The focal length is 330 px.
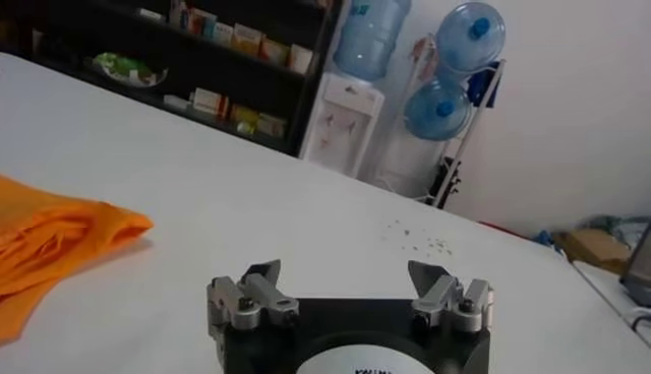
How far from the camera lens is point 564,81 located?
1.693m

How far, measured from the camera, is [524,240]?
0.652 m

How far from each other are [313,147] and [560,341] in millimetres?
1332

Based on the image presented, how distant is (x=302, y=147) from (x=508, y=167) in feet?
3.900

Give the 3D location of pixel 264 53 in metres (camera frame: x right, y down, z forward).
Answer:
(-0.335, -0.700, 1.720)

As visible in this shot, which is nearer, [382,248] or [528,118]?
[382,248]

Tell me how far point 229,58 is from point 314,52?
56.1cm

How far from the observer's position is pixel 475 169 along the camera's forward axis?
6.306ft

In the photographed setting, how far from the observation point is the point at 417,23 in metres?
1.660

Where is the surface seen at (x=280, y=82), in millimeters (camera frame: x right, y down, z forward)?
(-271, -581, 1830)

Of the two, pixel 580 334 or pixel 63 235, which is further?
pixel 580 334

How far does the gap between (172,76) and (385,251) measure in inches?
74.17

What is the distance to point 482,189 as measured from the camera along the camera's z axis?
1964 mm

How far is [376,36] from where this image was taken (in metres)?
1.449

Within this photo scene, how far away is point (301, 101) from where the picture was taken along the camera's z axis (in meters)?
1.579

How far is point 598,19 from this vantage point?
1575mm

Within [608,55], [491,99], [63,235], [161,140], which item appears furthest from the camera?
[608,55]

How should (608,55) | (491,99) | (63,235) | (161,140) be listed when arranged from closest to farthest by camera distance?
(63,235) → (161,140) → (491,99) → (608,55)

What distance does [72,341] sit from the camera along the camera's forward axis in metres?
0.219

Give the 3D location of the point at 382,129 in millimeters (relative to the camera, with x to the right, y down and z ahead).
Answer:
(300, -331, 1874)

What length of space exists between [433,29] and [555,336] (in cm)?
162.2

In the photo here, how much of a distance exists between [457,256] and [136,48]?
206.3 cm

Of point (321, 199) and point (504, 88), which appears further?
point (504, 88)
